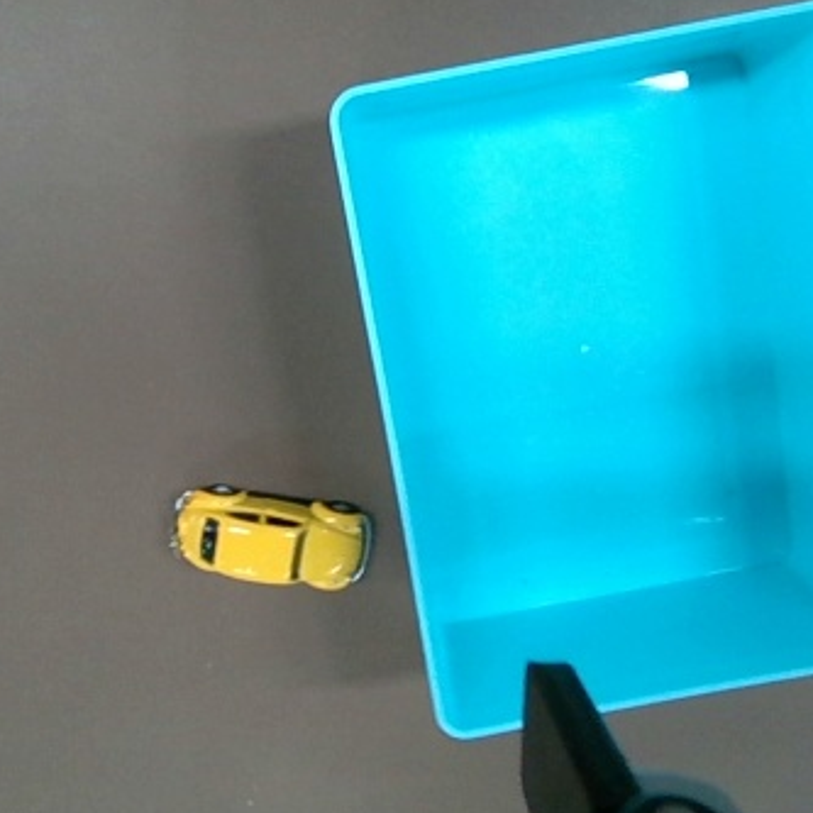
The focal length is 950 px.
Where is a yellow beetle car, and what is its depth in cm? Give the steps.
Pixel: (267, 538)
Edges: (173, 524), (369, 552)
Span in the image = sqrt((369 - 173)^2 + (552 - 524)^2) = 198 px
Actual span ≈ 11.1 cm
Depth = focal length * actual span / span in the image = 950 * 11.1 / 198 = 53.3 cm
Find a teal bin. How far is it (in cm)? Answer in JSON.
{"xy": [618, 240], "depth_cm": 51.6}
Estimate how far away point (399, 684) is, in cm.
56.7
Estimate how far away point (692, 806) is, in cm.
10.6
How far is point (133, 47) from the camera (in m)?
0.500
